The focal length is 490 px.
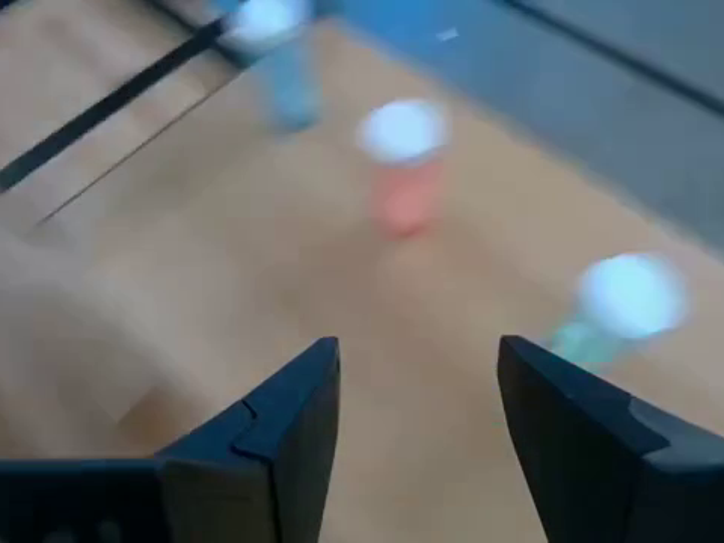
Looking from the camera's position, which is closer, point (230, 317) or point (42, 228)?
point (230, 317)

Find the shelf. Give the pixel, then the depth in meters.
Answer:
[190,302], 0.219 meters

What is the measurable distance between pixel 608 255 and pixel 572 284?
0.91 inches

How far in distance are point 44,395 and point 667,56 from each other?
5.988 feet

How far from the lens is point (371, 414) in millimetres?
193

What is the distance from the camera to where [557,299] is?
8.21 inches

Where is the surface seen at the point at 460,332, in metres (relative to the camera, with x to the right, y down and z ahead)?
(0.042, 0.026, 0.205)

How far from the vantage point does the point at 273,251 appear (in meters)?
0.228

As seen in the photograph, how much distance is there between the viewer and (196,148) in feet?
0.843

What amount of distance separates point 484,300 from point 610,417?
0.475 ft

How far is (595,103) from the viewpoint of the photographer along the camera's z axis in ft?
4.704

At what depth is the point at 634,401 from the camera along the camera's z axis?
0.240ft

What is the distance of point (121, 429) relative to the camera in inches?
13.46

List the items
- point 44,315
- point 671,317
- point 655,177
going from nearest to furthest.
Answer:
point 671,317 < point 44,315 < point 655,177

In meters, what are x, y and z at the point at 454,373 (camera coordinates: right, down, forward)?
(0.038, 0.042, 0.198)

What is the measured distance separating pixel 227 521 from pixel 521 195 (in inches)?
8.45

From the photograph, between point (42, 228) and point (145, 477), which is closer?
point (145, 477)

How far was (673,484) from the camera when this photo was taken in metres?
0.051
